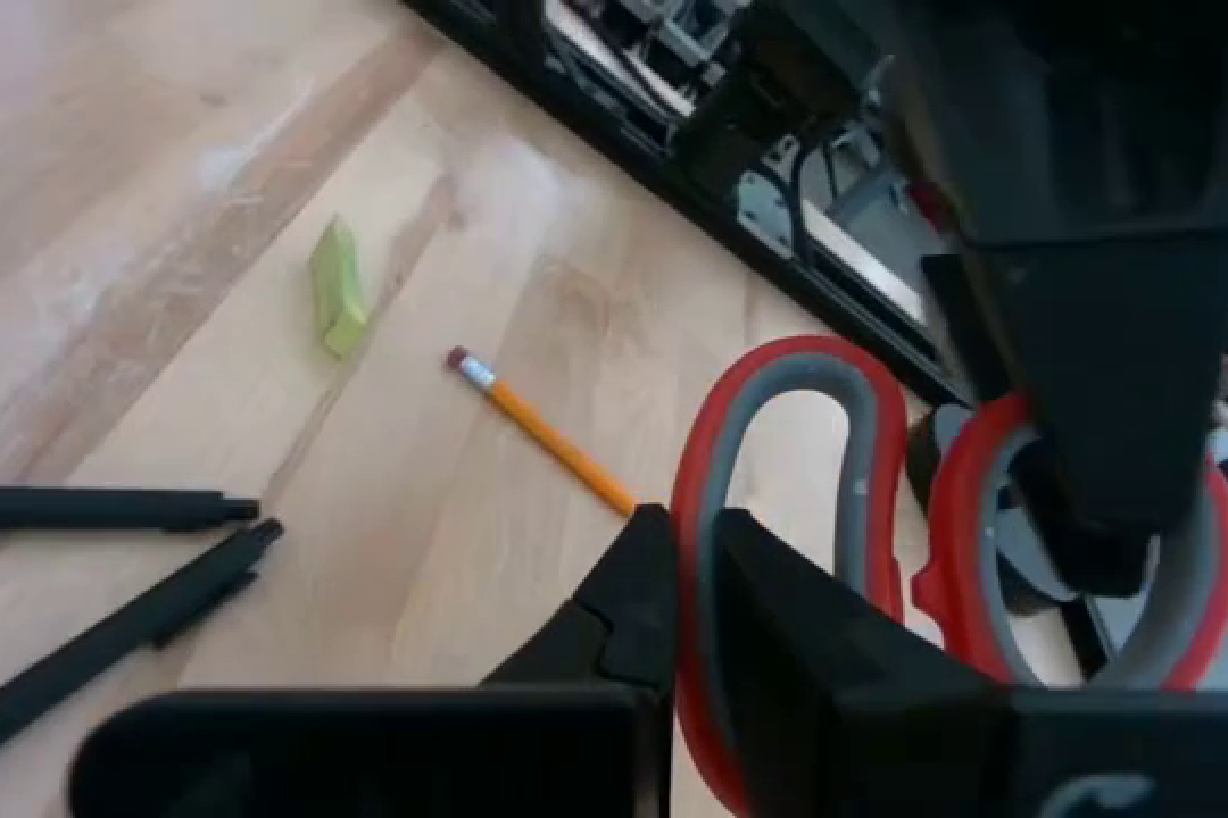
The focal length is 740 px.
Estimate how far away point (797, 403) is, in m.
0.444
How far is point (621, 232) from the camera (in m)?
0.428
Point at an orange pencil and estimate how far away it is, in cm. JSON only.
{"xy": [542, 432], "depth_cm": 29.2}
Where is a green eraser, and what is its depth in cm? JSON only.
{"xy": [337, 289], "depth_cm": 25.2}
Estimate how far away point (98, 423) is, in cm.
19.6
